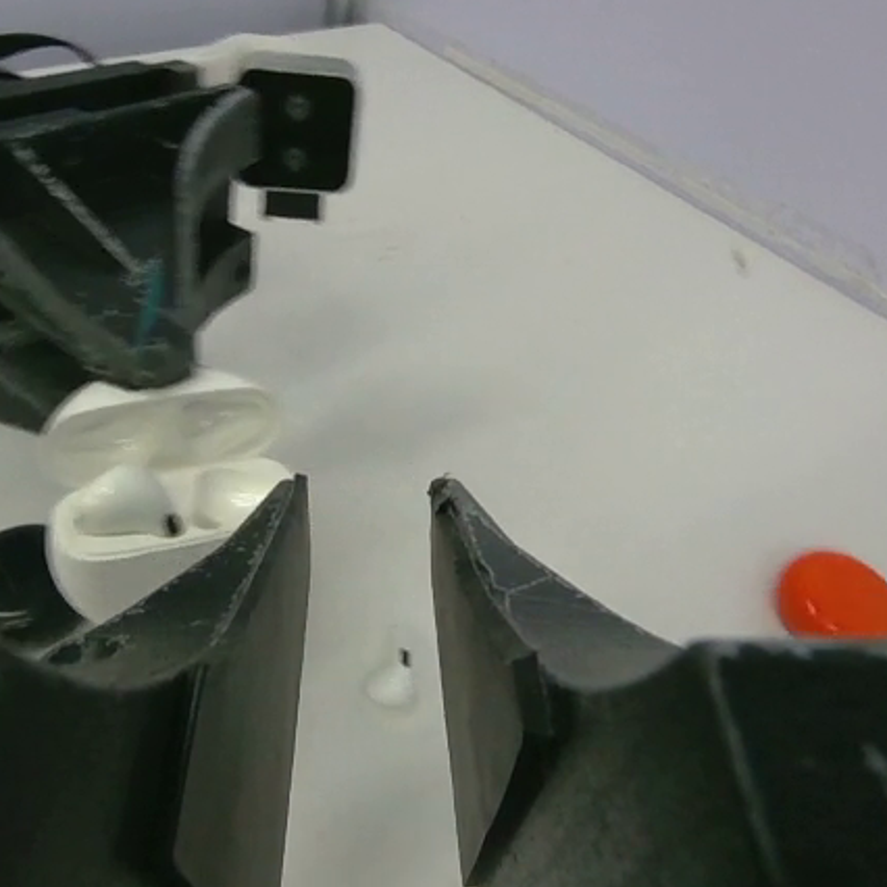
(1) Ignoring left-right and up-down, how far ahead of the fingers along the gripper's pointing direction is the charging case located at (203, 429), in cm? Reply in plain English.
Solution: Around 1.5 centimetres to go.
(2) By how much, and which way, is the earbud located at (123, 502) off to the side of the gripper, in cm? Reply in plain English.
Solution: Around 4.4 centimetres left.
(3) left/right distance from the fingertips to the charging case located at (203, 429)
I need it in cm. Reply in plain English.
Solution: 3.3 centimetres left, approximately.
